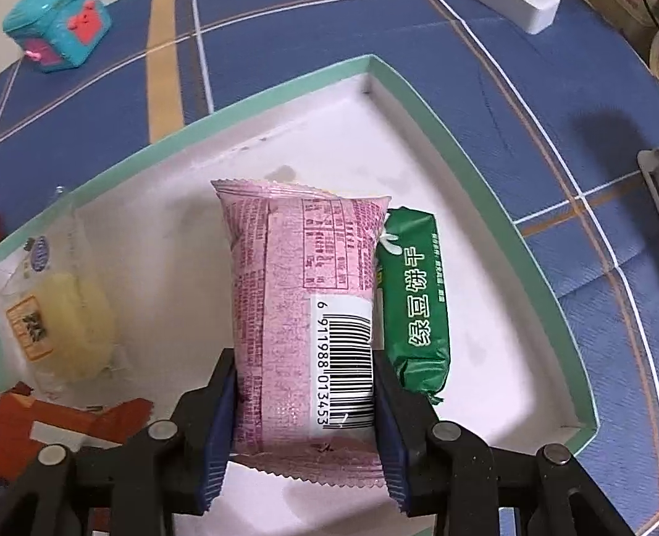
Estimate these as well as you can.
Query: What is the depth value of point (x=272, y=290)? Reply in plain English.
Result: From where the picture was taken, point (x=272, y=290) is about 10.3 cm away.
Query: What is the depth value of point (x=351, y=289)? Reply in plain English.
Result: From where the picture was taken, point (x=351, y=289) is about 10.7 cm away.
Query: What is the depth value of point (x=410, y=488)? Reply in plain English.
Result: From where the picture was taken, point (x=410, y=488) is about 6.7 cm away.
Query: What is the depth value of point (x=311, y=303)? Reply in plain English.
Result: From where the picture was taken, point (x=311, y=303) is about 10.2 cm away.
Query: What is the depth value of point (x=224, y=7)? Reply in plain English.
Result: From where the picture was taken, point (x=224, y=7) is about 26.1 cm away.
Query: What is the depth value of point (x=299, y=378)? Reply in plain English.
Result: From where the picture was taken, point (x=299, y=378) is about 9.4 cm away.
